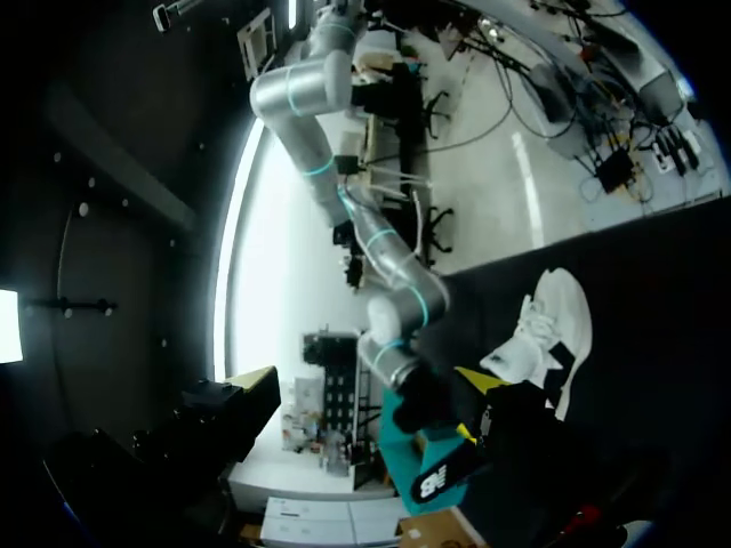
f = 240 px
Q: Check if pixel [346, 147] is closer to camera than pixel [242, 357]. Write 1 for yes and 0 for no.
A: 0
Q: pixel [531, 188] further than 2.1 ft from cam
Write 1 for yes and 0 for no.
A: 1
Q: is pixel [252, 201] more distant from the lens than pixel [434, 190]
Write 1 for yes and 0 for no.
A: 1
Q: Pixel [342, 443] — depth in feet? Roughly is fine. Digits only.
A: 9
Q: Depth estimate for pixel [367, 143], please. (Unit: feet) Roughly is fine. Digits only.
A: 10
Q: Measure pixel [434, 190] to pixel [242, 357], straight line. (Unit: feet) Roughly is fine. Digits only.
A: 11
